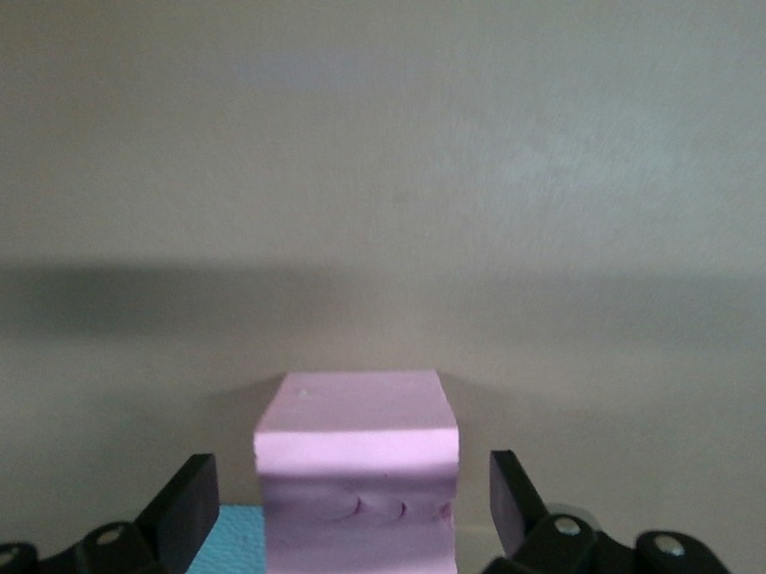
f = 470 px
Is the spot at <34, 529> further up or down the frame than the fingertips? down
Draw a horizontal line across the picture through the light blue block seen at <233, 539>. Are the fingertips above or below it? above
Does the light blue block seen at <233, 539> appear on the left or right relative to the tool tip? left
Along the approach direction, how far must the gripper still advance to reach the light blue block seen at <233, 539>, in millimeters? 33
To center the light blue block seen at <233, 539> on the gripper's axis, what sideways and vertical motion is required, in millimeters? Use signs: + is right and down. -56, 55
